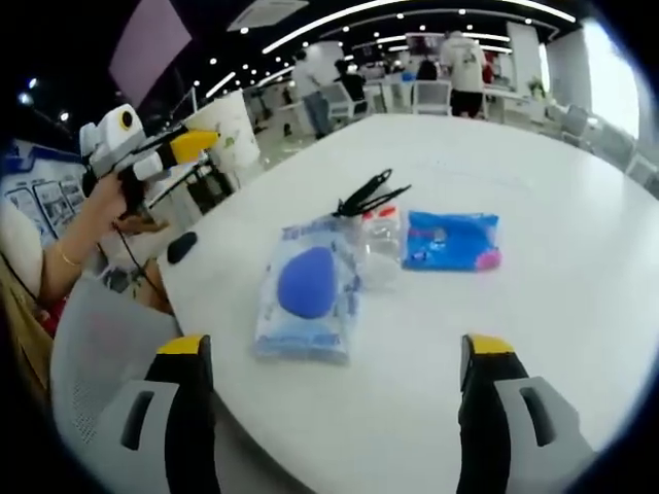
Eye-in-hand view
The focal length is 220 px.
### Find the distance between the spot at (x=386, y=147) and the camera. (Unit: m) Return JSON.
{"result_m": 0.585}

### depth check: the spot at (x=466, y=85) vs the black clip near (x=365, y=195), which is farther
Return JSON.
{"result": "spot at (x=466, y=85)"}

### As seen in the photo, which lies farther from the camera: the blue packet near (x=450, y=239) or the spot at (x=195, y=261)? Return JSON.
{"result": "spot at (x=195, y=261)"}

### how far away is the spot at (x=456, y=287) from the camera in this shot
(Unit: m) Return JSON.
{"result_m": 0.217}

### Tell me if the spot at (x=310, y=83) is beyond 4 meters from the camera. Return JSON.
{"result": false}

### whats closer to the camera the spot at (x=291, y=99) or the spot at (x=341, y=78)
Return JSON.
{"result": "spot at (x=341, y=78)"}

